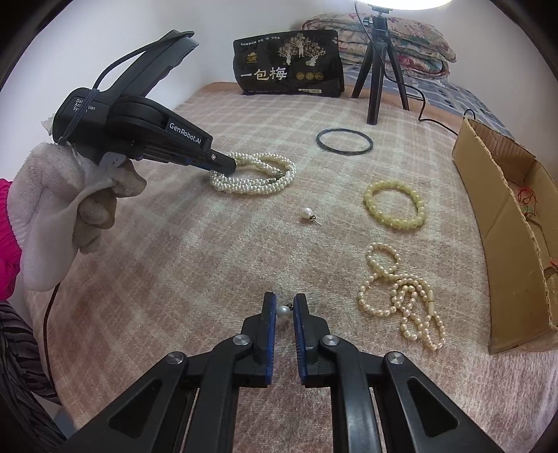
point 379,113 distance from point 383,239 (millimeters) = 268
nearer the camera, point 215,174 or point 410,183 = point 410,183
depth reading for point 334,331 (millimeters) = 117
Euclidean distance point 201,143 to point 410,183 (millimeters) = 194
less depth (point 399,185 vs point 201,143) = point 201,143
camera range to point 383,239 (millimeters) = 148
point 379,113 depth (from camera) (millimeters) = 285
distance between point 334,331 and point 215,174 (millimeters) = 185
